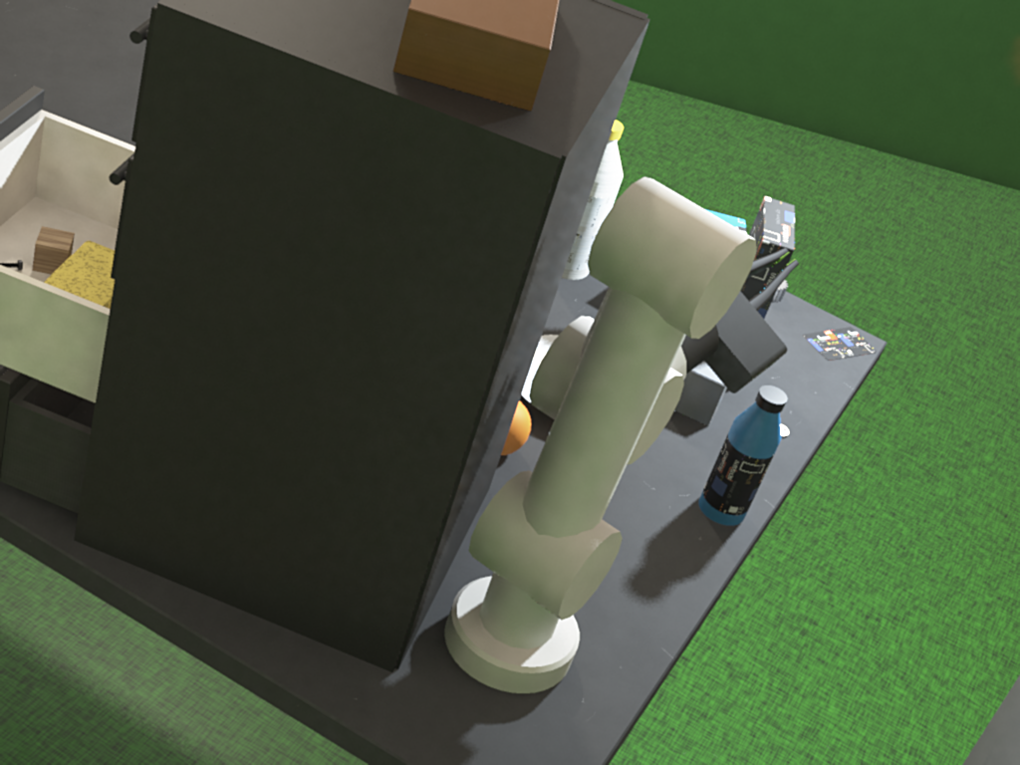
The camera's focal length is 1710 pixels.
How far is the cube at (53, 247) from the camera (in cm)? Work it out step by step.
Actual span ≈ 4.2 cm
Endpoints: (48, 273), (57, 229)
Apparent span = √((57 - 48)² + (273 - 229)²) = 45 px
Distance = focal length · actual span / apparent span = 1710 · 4.2 / 45 = 159.6 cm
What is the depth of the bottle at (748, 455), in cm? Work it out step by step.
Actual span ≈ 5.1 cm
Endpoints: (724, 444), (769, 465)
Apparent span = √((769 - 724)² + (465 - 444)²) = 50 px
Distance = focal length · actual span / apparent span = 1710 · 5.1 / 50 = 174.4 cm
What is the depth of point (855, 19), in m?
4.640
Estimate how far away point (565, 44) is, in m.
1.371
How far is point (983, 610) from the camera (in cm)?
333.8
